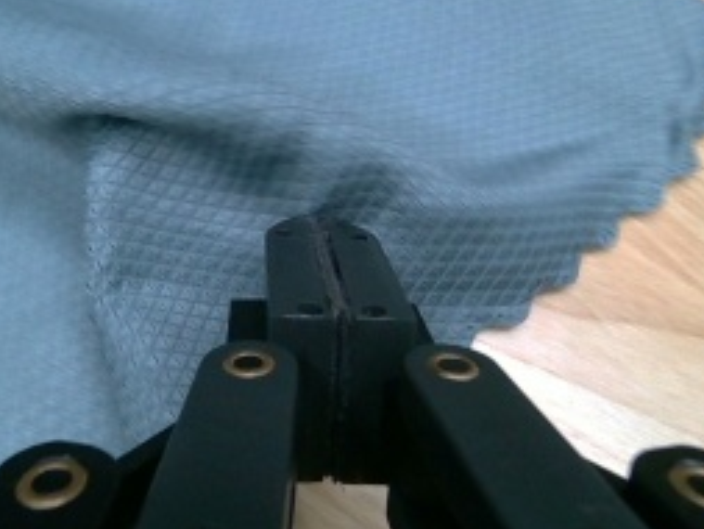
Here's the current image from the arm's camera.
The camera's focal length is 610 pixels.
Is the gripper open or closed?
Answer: The gripper is closed, with its fingers together.
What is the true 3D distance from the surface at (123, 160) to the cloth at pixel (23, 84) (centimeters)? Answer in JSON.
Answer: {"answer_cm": 3.6}
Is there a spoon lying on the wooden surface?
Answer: No, there is no spoon in view.
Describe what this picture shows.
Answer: A black gripper is positioned over a textured blue cloth with a scalloped edge, which lies on a light wooden surface.
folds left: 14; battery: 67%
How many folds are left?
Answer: 14 folds
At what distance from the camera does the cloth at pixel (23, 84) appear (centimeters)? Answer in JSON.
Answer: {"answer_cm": 11.3}
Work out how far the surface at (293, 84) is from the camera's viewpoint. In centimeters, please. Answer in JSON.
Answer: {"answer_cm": 13.4}
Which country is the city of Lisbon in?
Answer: Portugal
